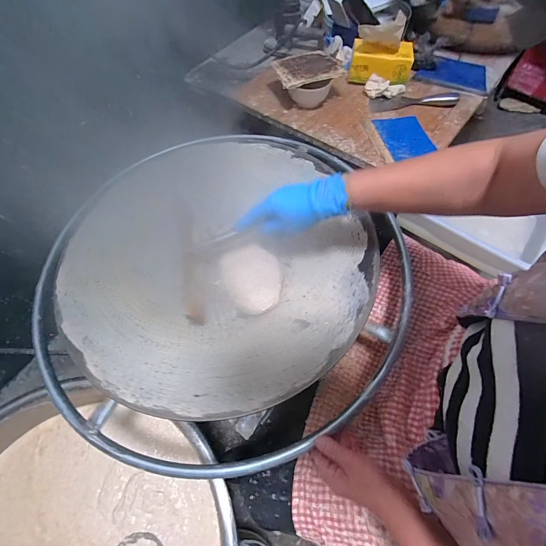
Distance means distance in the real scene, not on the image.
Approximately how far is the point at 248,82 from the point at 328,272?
70.0 centimetres

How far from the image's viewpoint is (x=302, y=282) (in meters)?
0.48

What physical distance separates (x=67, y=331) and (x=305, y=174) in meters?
0.53

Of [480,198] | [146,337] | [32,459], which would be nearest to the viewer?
[480,198]

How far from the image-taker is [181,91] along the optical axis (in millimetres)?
882

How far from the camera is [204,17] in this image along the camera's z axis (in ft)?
3.13

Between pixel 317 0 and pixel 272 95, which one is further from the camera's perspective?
pixel 317 0

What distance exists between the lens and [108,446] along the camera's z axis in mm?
412

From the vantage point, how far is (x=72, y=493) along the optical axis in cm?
54.4

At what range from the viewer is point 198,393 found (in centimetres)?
40.2

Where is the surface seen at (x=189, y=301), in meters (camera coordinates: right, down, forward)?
(-0.140, 0.047, 0.468)

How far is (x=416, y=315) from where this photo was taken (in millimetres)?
550

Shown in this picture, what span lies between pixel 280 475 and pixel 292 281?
30.3 cm

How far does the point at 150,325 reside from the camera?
45.3cm

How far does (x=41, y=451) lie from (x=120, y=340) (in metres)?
0.37

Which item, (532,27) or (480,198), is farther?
(532,27)

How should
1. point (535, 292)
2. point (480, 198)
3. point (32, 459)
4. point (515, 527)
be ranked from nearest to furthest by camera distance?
point (515, 527)
point (535, 292)
point (480, 198)
point (32, 459)

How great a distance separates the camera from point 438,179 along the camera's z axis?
34.7 centimetres

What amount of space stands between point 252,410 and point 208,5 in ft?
4.01

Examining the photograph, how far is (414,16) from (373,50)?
27.8 cm

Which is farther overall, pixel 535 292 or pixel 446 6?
pixel 446 6

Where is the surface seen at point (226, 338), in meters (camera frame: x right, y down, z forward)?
(-0.072, 0.103, 0.439)

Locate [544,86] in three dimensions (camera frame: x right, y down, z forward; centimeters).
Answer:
(131.0, -89.9, 135.1)
